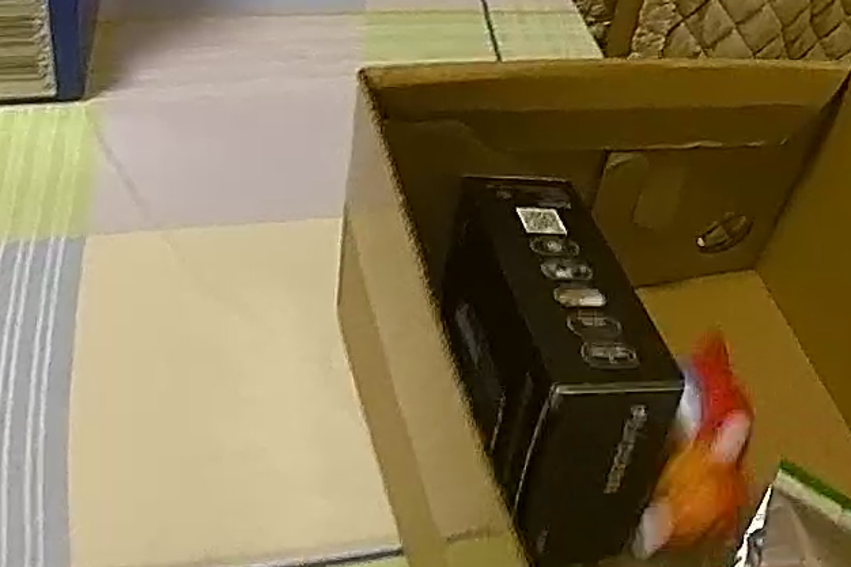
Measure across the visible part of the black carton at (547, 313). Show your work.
Physical span ≈ 14.1 cm
Edge pixels: (497, 177), (630, 537)
Span in pixels = √((630 − 497)² + (537 − 177)²) = 384 px
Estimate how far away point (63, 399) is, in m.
0.368
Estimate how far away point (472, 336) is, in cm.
35.7
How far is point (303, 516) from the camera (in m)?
0.368
